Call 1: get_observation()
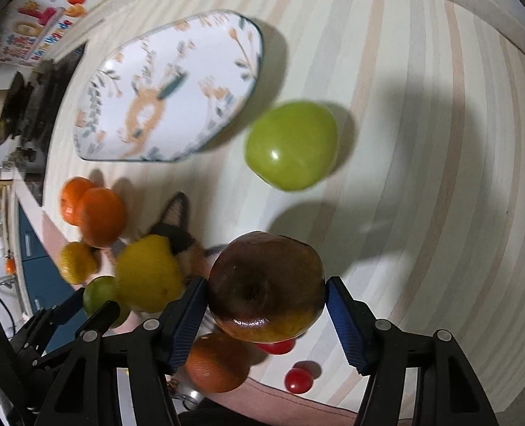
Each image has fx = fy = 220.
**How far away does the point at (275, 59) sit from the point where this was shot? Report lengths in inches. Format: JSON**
{"estimate_in": 5.9}

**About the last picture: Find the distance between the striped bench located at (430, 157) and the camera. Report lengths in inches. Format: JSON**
{"estimate_in": 4.7}

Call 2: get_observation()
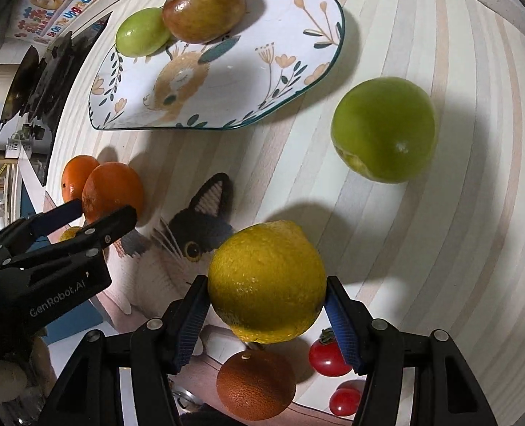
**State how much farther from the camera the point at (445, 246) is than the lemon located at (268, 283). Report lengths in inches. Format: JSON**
{"estimate_in": 0.8}

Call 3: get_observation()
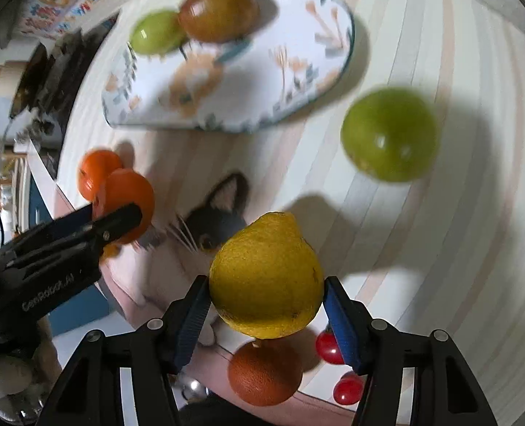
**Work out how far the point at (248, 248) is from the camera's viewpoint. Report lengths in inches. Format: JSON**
{"estimate_in": 4.0}

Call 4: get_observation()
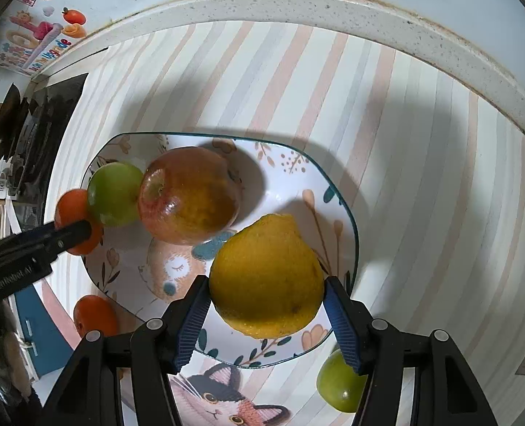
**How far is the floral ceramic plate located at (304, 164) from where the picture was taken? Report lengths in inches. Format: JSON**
{"estimate_in": 5.2}

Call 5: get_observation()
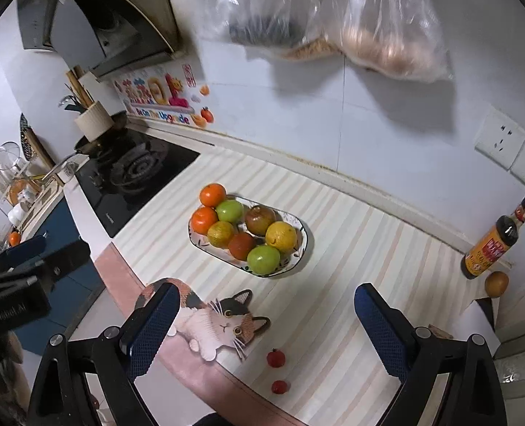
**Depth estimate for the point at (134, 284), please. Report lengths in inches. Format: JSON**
{"estimate_in": 18.0}

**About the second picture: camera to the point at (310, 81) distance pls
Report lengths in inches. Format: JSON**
{"estimate_in": 4.2}

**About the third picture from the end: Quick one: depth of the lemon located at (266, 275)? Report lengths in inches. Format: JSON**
{"estimate_in": 3.8}

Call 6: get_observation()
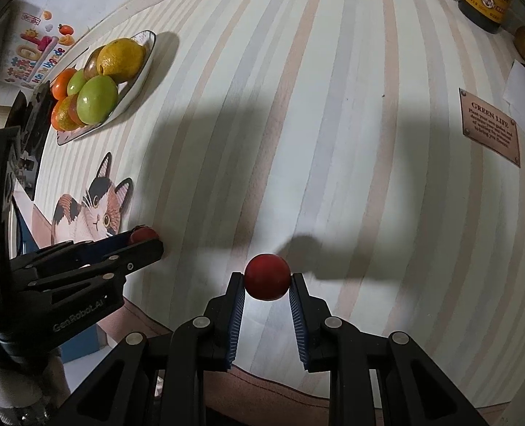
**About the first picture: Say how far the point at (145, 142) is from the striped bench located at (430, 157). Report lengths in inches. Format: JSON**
{"estimate_in": 9.2}

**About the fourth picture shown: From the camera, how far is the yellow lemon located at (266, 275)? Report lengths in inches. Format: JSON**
{"estimate_in": 3.8}

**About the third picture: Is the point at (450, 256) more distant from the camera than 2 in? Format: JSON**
{"estimate": true}

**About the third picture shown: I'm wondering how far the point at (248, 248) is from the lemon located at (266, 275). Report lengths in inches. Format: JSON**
{"estimate_in": 0.6}

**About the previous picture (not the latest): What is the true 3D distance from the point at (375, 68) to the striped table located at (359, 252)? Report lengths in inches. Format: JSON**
{"estimate_in": 13.8}

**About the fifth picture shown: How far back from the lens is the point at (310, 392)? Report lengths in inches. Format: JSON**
{"estimate_in": 11.2}

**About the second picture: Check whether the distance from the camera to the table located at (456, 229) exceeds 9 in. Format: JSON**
{"estimate": false}

